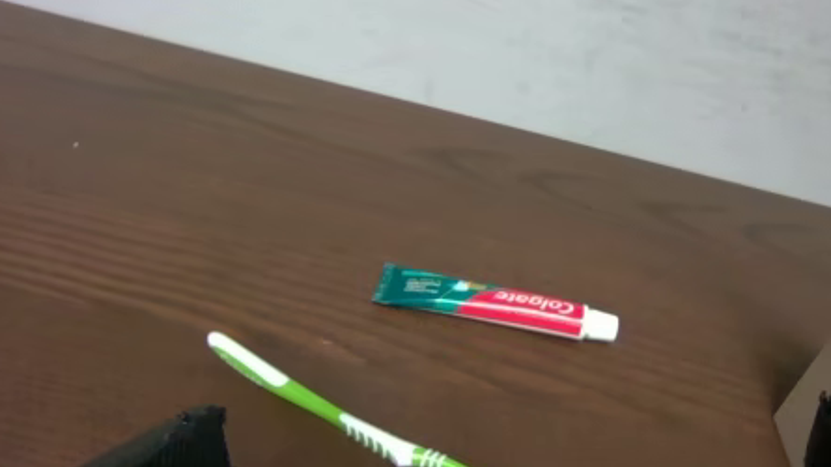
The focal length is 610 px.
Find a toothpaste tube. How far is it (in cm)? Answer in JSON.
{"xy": [421, 290], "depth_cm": 36.2}
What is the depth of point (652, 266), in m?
0.466
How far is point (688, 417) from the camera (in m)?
0.343
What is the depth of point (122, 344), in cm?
29.2
